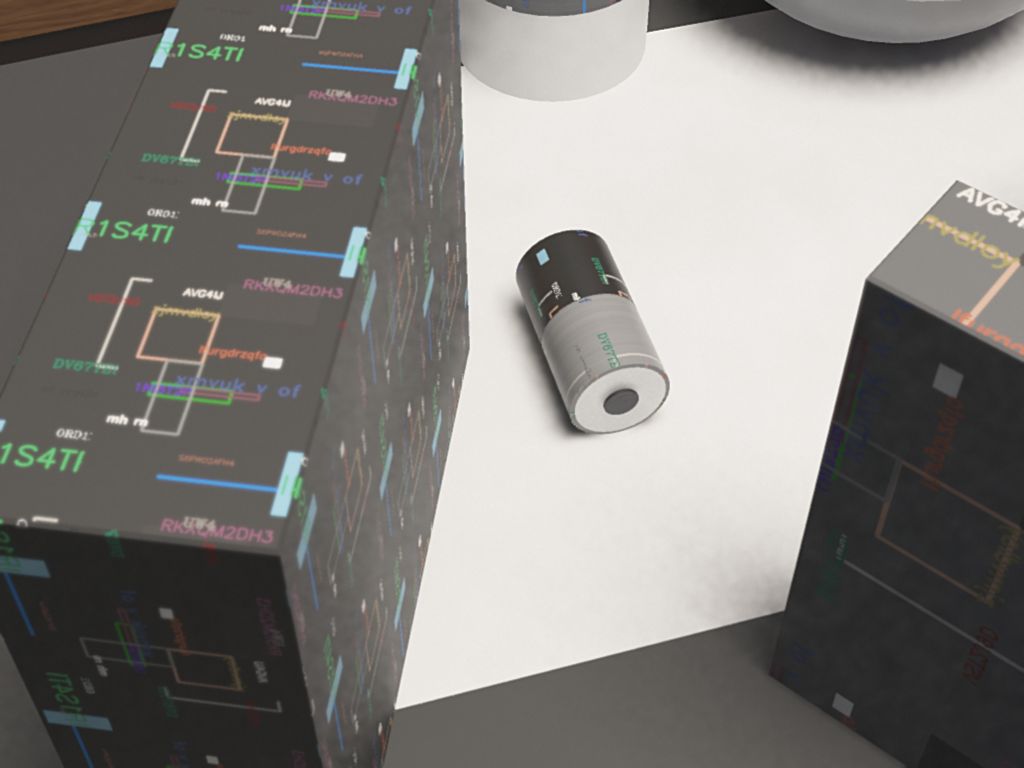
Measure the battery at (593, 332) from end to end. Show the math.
Actual size ≈ 6.8 cm
Opposite edges: (554, 234), (631, 427)
Size in pixels = √((631 − 554)² + (427 − 234)²) = 208 px
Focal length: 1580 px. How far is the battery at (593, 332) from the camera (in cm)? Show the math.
Depth = focal length × actual size / size in pixels = 1580 × 6.8 / 208 = 51.7 cm
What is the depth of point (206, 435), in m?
0.29
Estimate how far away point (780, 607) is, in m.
0.46
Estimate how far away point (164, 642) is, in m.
0.31
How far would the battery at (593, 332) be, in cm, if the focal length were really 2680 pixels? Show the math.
Depth = focal length × actual size / size in pixels = 2680 × 6.8 / 208 = 87.6 cm
